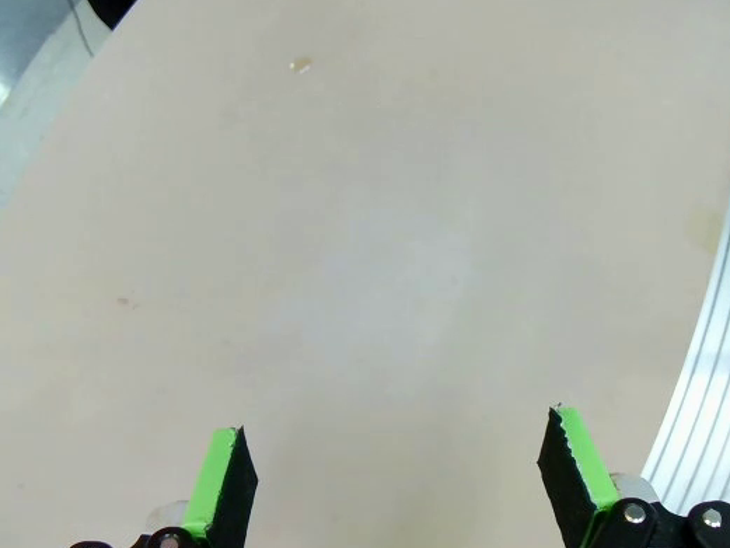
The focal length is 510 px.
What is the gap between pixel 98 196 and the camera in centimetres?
39.2

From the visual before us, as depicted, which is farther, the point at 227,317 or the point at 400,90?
the point at 400,90

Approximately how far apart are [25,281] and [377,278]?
30.7 centimetres

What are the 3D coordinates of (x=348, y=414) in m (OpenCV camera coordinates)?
(-0.012, 0.101, 0.357)

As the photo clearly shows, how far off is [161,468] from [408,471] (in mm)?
188

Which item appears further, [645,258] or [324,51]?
[324,51]

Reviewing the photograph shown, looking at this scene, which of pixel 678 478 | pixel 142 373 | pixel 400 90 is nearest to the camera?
pixel 142 373

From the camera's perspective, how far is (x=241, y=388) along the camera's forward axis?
361 mm

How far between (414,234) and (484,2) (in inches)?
9.75

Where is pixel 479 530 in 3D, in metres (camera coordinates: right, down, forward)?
(0.086, 0.190, 0.339)

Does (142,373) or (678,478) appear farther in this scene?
(678,478)

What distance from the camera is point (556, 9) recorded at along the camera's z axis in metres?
0.43

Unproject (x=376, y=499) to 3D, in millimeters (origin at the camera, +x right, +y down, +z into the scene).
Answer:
(8, 163, 344)

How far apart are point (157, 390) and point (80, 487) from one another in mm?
112

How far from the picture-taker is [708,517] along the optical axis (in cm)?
8.1

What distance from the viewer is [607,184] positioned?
39.3 cm

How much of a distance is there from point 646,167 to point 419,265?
22.7 cm

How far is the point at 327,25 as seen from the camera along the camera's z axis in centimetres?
42.4

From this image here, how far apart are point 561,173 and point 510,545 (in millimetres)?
299

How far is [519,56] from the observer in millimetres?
418

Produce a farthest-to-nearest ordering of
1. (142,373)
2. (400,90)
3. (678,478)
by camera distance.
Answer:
(678,478) → (400,90) → (142,373)

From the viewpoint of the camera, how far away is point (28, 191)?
39.5 cm

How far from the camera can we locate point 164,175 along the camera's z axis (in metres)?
0.40
